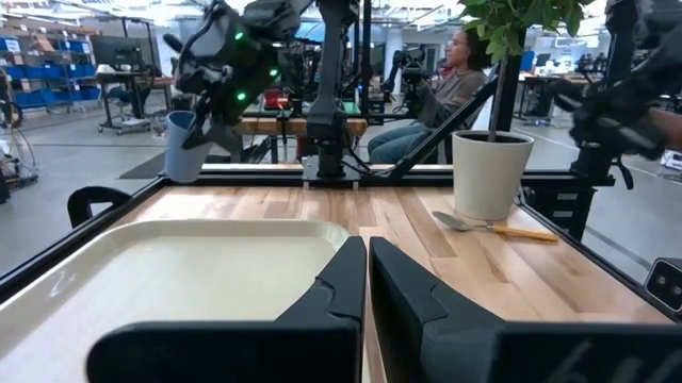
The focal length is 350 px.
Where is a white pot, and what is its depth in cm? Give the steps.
Position in the image: (488, 163)
Edge pixels: (454, 175), (521, 175)
Span in the image = 521 − 454 = 67 px
Physical span ≈ 10.9 cm
Distance from the camera = focal length × physical span ÷ span in the image = 350 × 10.9 ÷ 67 = 56.9 cm
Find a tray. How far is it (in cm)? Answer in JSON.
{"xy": [160, 270], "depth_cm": 44.5}
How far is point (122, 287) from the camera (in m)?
0.409
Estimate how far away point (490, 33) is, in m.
0.563
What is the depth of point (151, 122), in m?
5.045
